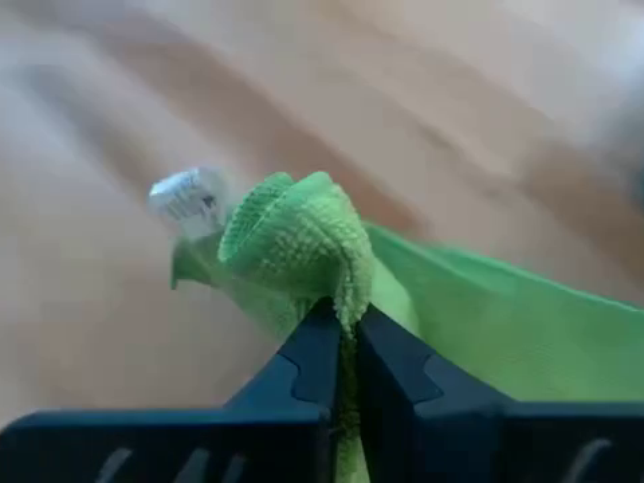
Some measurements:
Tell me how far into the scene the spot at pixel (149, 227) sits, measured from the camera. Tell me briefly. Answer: The estimated depth of the spot at pixel (149, 227) from the camera is 22.8 centimeters.
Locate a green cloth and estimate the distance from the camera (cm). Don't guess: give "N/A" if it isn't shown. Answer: (297, 243), 10.0 centimeters
